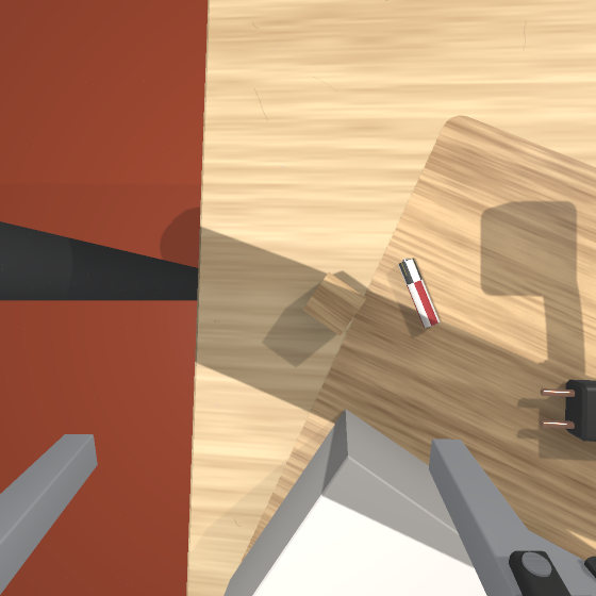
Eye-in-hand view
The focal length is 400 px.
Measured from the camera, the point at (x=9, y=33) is 1.330 m away.
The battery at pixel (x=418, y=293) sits 0.251 m from the camera.
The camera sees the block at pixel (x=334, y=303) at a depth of 0.239 m.
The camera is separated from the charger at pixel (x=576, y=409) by 0.238 m.
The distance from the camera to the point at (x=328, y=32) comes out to 0.269 m.
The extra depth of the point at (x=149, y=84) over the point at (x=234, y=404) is 1.005 m.
